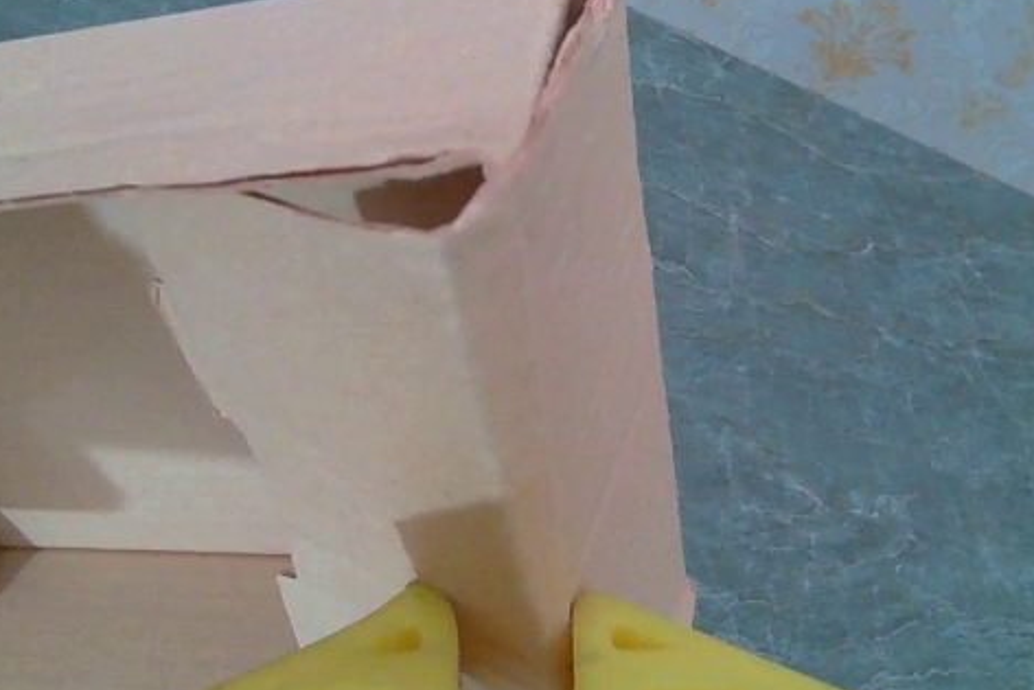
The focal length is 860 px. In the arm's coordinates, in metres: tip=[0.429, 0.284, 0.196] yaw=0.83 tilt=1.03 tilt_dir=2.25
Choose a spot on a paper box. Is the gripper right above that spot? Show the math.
Paper box: pixel (544, 347)
Spot straight below the gripper: (522, 637)
Error right in the image ≈ -0.006 m (measured parallel to the ground, though from here the point appears right of the landing spot)
Error up in the image ≈ 0.018 m
Image right, in the arm's axes = (cos(yaw), sin(yaw)) = (cos(0.83), sin(0.83)) = (0.675, 0.738)
Image up, in the arm's axes = (-sin(yaw), cos(yaw)) = (-0.738, 0.675)
Move = error right × image right + error up × image up = -0.006 × (0.675, 0.738) + 0.018 × (-0.738, 0.675) = (-0.017, 0.008) m
New position = tip + move = (0.429, 0.284) + (-0.017, 0.008) = (0.412, 0.292) m
Distance to move = √((-0.017)² + 0.008²) = 0.019 m
Lined up (within 0.02 m)? 0.019 < 0.02, so yes
